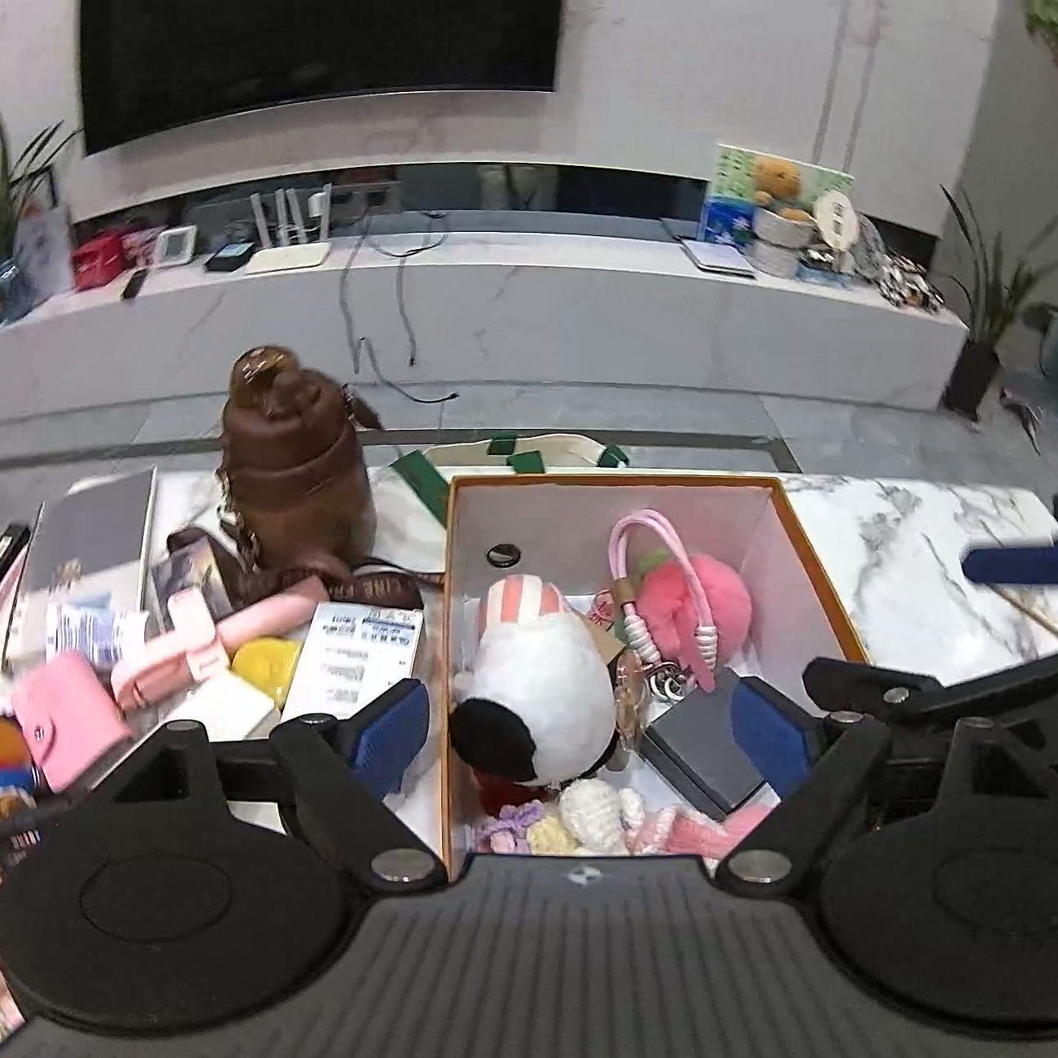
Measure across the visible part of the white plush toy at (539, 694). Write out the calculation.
True span ≈ 8.5 cm
Edges: (507, 780), (571, 609)
Span in pixels = √((571 - 507)² + (780 - 609)²) = 183 px
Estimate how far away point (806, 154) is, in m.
1.152
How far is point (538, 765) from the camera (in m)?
0.260
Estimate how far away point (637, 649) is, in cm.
37.0
